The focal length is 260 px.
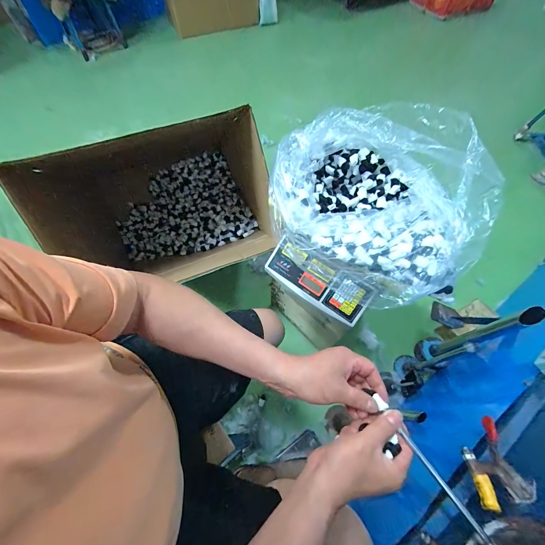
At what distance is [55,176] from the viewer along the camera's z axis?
1.01 m

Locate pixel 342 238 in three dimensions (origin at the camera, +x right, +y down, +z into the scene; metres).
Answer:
(0.127, -0.062, 0.468)

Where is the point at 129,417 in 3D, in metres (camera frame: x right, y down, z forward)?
(-0.147, 0.149, 0.264)

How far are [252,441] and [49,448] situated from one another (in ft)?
2.45

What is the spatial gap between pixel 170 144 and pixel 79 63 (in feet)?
1.07

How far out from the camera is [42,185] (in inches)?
39.39

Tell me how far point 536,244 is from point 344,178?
1548mm

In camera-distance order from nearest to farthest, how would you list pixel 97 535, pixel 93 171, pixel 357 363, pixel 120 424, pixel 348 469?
pixel 97 535, pixel 120 424, pixel 348 469, pixel 357 363, pixel 93 171

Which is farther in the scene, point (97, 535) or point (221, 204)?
point (221, 204)

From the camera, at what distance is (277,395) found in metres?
0.90

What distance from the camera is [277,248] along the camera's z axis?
25.36 inches

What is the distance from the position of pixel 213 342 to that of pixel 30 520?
0.676 feet

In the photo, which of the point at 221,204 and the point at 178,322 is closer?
the point at 178,322

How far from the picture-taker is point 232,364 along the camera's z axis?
0.35 metres

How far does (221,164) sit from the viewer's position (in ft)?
3.58

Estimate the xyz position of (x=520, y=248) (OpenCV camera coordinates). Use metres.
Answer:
(1.434, -0.137, 1.485)

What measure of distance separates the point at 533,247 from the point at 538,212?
7.94 inches

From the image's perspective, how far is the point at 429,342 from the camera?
94.5cm

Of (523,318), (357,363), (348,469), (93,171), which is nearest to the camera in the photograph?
(348,469)

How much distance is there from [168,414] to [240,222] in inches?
28.46

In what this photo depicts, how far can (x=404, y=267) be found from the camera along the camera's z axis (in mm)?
441

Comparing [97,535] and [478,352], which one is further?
[478,352]

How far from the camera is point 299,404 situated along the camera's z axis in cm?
88.5
